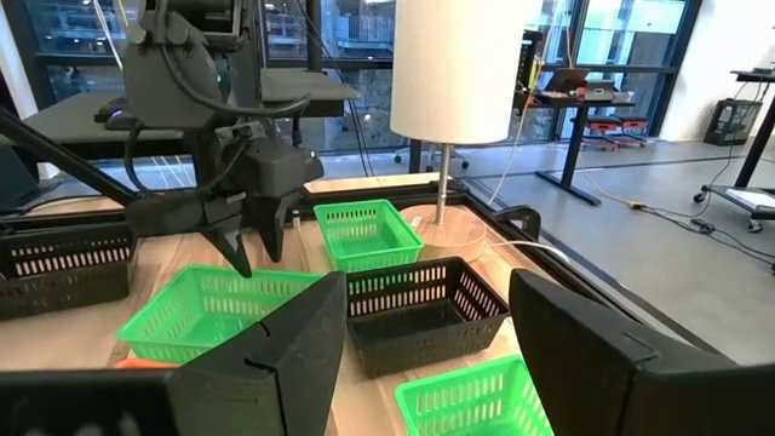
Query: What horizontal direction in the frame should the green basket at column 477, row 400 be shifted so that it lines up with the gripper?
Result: left
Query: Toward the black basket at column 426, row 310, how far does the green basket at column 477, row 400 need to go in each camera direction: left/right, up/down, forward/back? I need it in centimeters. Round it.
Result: 3 cm to the left, 4 cm up, 14 cm forward
